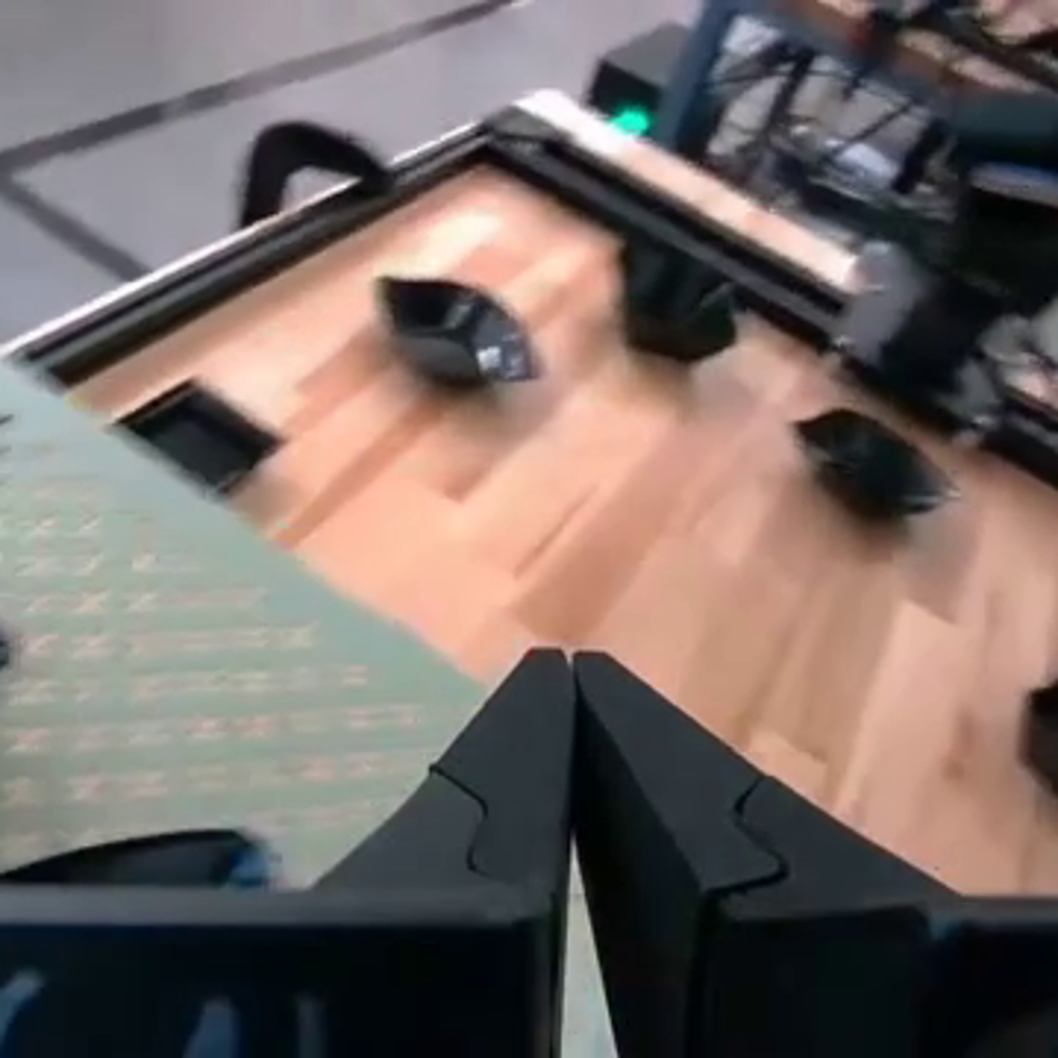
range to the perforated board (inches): 8.0
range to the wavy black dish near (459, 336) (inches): 21.7
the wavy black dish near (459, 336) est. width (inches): 3.2
